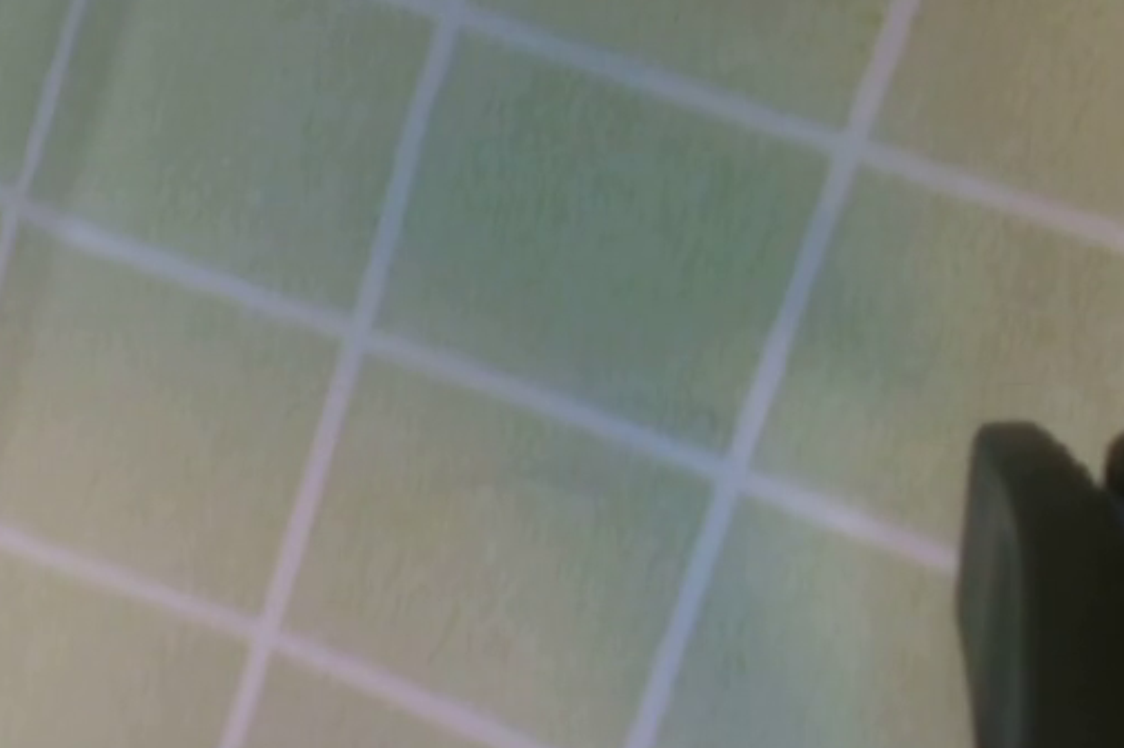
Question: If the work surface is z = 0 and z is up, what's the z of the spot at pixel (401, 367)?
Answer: 0 millimeters.

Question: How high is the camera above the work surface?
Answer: 162 millimeters.

